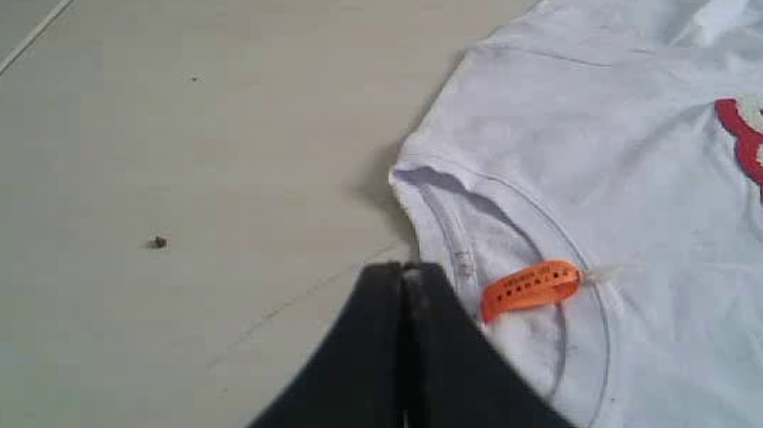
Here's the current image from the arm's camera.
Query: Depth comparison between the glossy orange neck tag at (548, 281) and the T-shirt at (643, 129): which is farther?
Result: the T-shirt
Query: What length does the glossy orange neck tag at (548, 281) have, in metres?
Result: 0.048 metres
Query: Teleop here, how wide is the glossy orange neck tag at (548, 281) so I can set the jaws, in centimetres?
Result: 1.7 centimetres
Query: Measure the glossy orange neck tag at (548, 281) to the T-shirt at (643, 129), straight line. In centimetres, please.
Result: 15.5 centimetres
